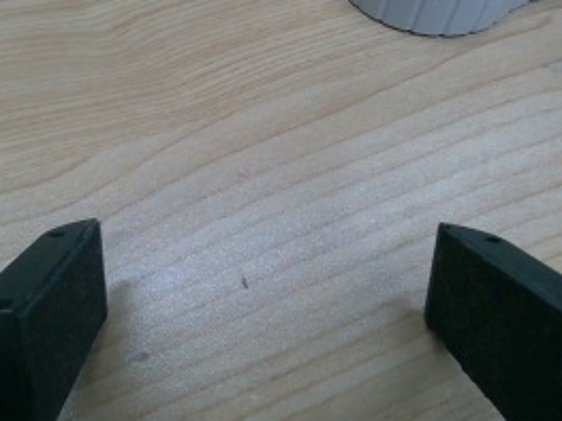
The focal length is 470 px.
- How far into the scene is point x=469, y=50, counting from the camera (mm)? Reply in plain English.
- From the lens, point x=469, y=50 is about 163mm away.
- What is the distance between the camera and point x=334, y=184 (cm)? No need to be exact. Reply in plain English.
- The z-distance from the camera to point x=334, y=184 is 13cm.
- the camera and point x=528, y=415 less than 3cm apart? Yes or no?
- no
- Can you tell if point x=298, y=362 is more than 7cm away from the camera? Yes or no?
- yes
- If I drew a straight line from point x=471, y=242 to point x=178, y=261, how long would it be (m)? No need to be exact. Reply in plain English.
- The segment joining point x=471, y=242 and point x=178, y=261 has a length of 0.07m.
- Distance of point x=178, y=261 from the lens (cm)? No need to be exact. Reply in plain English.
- The depth of point x=178, y=261 is 11cm.
